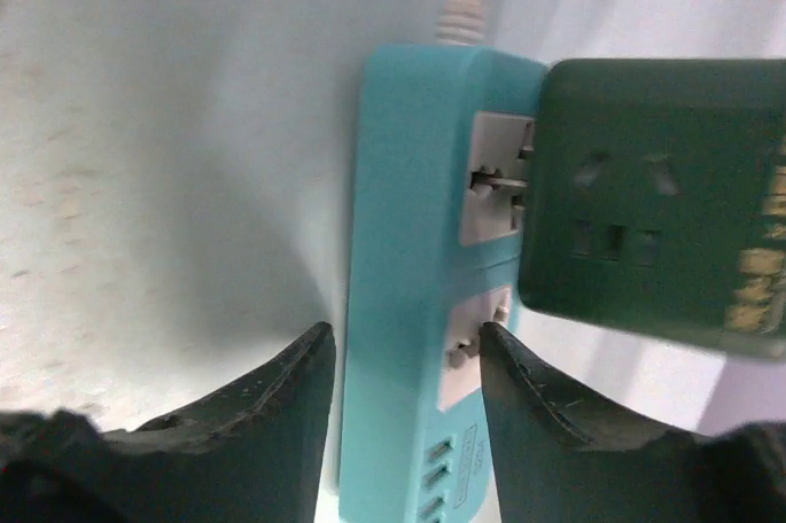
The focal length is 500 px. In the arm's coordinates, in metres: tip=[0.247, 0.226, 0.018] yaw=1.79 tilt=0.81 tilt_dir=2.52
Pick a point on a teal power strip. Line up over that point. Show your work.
Teal power strip: at (399, 207)
Spot straight below the gripper: (405, 335)
Offset right in the picture ≈ -0.008 m
Offset up in the picture ≈ 0.043 m
Picture right, in the arm's axes = (cos(yaw), sin(yaw)) = (cos(1.79), sin(1.79)) = (-0.217, 0.976)
Picture up, in the arm's axes = (-sin(yaw), cos(yaw)) = (-0.976, -0.217)
Move = offset right * picture right + offset up * picture up = -0.008 * (-0.217, 0.976) + 0.043 * (-0.976, -0.217) = (-0.040, -0.017) m
Target = tip + move = (0.247, 0.226) + (-0.040, -0.017) = (0.207, 0.209) m
Distance to move = sqrt((-0.040)^2 + (-0.017)^2) = 0.043 m
Lined up before moving (within 0.02 m)? 0.043 >= 0.02, so no
